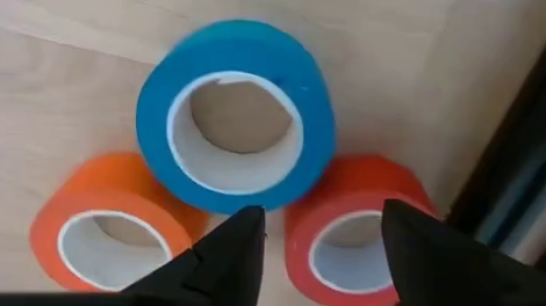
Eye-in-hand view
[request] If the robot pushed the orange roll seen at [92, 263] sideways toward the blue roll seen at [239, 50], would it push to the left or right, as seen by the camera?
[reply] right
[request] In a depth visualization where nearer surfaces are drawn brighter, which would appear brighter, the red roll seen at [339, 275] or the blue roll seen at [239, 50]?
[reply] the blue roll
[request] Switching this landscape shot to portrait by rotating it 90 degrees to the left, is the orange roll seen at [92, 263] below or above the blue roll seen at [239, 50]?
[reply] below
[request] If a photographer sorted just the blue roll seen at [239, 50] and the red roll seen at [339, 275] into near and far layers, would the red roll seen at [339, 275] go in the foreground or the background?
[reply] the background
